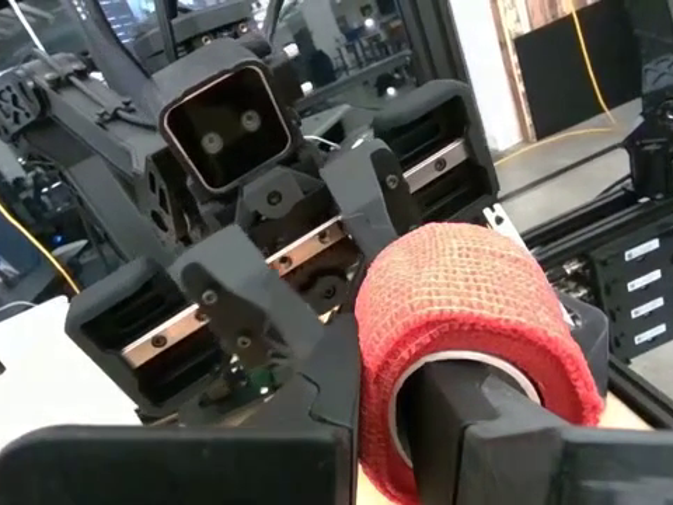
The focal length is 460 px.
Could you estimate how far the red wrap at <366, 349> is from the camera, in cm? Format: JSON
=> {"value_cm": 8.9}
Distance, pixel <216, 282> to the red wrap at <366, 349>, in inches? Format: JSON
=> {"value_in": 3.7}
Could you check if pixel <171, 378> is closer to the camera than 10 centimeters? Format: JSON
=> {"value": false}
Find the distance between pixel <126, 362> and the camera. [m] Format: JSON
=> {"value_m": 0.183}
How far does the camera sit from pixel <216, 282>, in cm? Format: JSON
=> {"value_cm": 16.7}
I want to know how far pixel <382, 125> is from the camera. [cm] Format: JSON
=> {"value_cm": 20.2}
